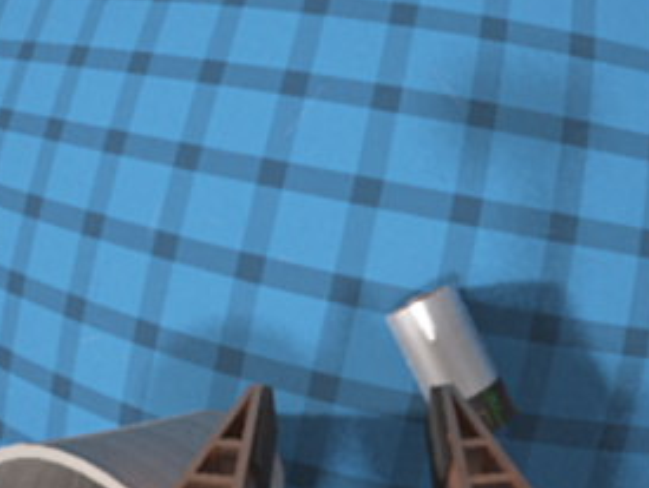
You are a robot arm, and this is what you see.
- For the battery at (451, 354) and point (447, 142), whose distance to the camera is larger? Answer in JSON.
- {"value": "point (447, 142)"}
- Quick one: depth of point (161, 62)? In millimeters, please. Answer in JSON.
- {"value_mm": 220}
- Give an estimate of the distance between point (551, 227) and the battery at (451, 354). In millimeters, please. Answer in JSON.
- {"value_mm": 63}
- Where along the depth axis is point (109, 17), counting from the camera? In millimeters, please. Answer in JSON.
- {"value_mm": 227}
